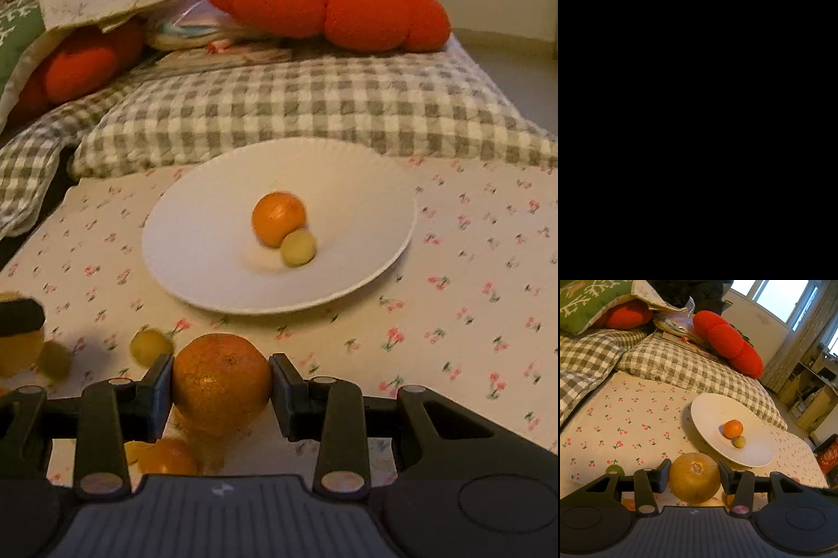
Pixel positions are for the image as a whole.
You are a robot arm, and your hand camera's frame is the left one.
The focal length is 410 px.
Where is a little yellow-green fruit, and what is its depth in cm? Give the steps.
Pixel: (298, 248)
Edges: (281, 257), (315, 240)
Span in the image = sqrt((315 - 281)**2 + (257 - 240)**2) = 38 px
Real span ~ 2.9 cm
Distance from the camera = focal length * real span / span in the image = 410 * 2.9 / 38 = 31.3 cm
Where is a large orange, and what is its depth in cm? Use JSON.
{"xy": [220, 381], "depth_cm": 11.8}
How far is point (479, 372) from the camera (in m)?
0.213
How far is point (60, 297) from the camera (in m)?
0.361
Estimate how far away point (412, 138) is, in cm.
37.3
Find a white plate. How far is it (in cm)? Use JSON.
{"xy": [201, 247], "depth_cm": 33.0}
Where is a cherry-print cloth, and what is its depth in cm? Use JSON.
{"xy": [526, 307], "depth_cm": 23.3}
